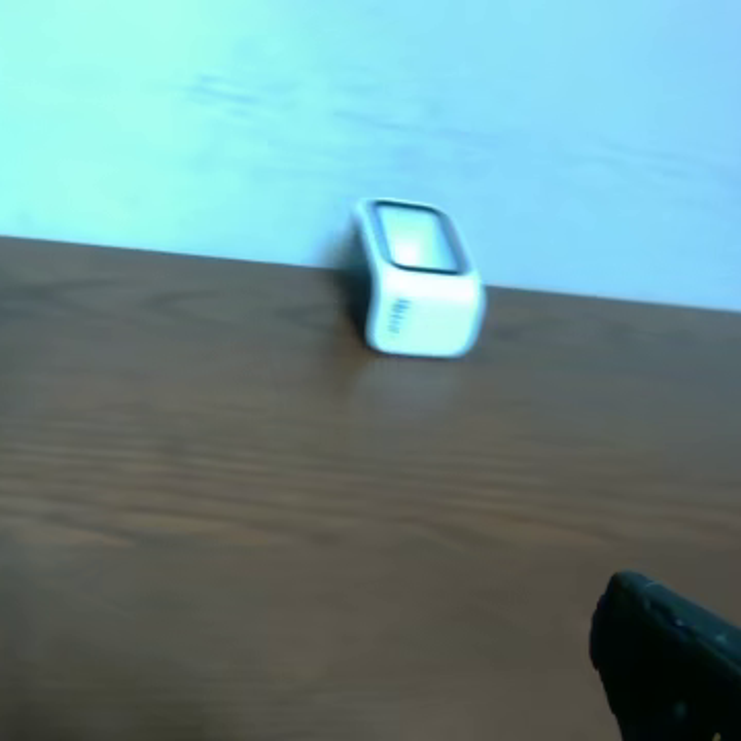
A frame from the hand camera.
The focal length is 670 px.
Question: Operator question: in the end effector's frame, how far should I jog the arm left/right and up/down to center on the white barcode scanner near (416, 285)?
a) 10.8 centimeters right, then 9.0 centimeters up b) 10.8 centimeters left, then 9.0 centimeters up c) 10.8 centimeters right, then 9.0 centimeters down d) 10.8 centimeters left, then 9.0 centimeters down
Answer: c)

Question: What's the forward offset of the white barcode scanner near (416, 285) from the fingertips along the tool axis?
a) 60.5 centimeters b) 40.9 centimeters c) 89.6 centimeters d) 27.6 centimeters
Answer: b)

